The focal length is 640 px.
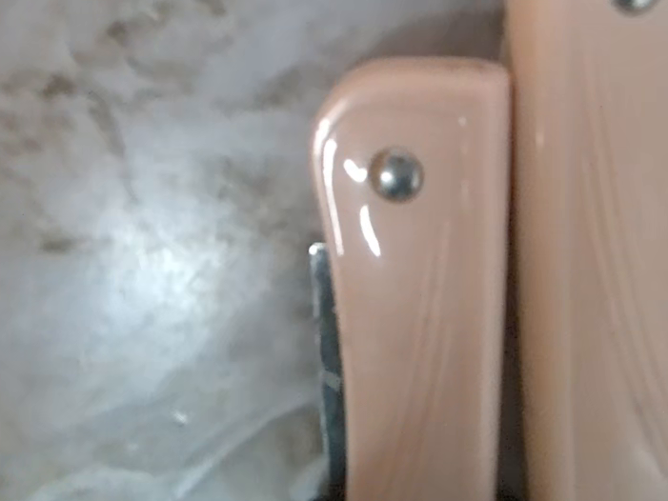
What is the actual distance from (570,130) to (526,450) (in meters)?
0.041

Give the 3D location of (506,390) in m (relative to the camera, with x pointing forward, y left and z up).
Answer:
(0.085, -0.023, -0.017)

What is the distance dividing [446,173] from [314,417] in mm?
42

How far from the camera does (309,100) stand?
0.074 m

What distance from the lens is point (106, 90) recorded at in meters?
0.077

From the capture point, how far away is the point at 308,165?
78 mm

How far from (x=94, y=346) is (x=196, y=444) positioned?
0.019 m

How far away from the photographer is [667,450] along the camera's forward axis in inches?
3.05

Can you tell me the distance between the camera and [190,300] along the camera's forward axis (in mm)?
88

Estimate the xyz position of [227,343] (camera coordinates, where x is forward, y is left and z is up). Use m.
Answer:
(0.090, 0.013, -0.011)

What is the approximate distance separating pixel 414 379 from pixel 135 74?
46mm

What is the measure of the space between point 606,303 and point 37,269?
7.0 centimetres

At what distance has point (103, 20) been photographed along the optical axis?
0.073 metres

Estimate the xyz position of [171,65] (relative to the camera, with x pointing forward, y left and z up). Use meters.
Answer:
(0.075, 0.018, 0.020)

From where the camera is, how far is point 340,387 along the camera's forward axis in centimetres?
8.7

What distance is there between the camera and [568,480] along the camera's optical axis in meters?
0.081

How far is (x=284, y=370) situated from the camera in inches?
3.59
